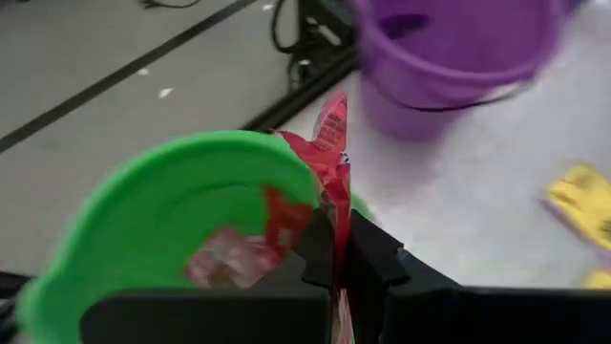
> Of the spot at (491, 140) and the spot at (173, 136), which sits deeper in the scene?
The spot at (173, 136).
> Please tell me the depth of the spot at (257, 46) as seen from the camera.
~150 cm.
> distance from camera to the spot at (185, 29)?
~153 cm.
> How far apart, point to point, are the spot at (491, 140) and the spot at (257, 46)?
~137 cm.
